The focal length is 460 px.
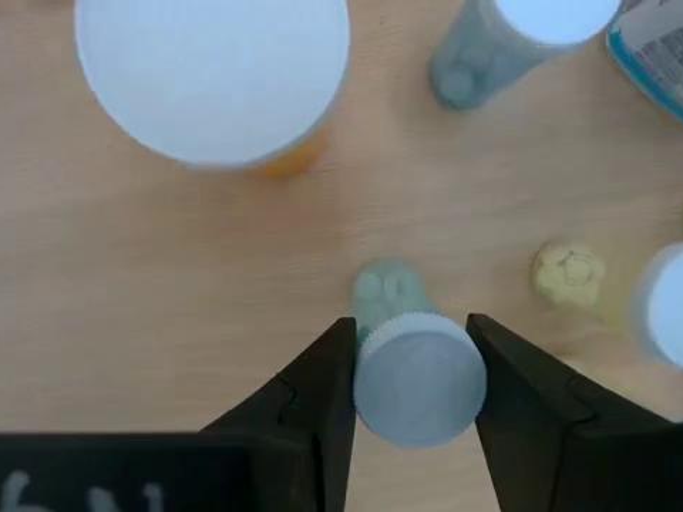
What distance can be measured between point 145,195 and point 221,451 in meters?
0.122

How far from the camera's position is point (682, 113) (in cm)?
13.8

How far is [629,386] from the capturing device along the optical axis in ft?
0.502

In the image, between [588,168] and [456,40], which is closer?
[456,40]

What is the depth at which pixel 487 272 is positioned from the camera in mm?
148

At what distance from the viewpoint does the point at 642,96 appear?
5.68 inches

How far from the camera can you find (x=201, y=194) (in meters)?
0.145

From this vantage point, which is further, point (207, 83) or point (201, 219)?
point (201, 219)

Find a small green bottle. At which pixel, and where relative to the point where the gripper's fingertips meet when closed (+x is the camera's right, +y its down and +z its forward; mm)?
(387, 290), offset (-1, -9, 33)

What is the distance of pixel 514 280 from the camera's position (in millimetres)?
149

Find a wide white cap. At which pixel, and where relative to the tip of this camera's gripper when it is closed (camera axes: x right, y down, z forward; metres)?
(211,71), offset (-0.037, -0.050, -0.032)

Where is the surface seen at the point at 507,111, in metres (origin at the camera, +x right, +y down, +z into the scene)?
(0.053, -0.046, 0.144)

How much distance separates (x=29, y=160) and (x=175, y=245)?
0.165 ft

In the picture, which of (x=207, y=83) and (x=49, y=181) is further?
(x=49, y=181)

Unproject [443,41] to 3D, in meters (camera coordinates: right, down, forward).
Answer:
(0.028, -0.059, 0.126)

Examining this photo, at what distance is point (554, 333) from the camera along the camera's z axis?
150 mm

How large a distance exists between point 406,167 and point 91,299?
0.353 ft

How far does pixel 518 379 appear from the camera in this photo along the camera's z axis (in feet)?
0.240

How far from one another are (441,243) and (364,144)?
4.0 cm
